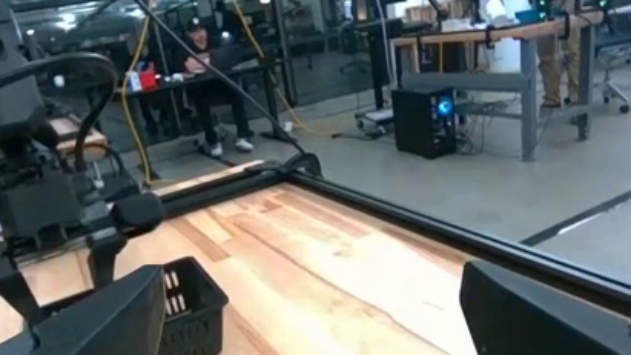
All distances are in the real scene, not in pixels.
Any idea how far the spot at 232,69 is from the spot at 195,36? ~441 mm
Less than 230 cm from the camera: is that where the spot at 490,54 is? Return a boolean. false
